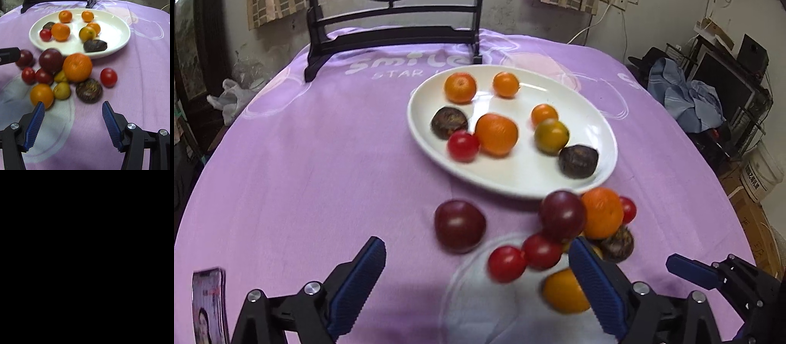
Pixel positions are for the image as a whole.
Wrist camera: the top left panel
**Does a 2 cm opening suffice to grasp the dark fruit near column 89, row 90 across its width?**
No.

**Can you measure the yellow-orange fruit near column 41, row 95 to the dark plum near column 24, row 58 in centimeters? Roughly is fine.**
10 cm.

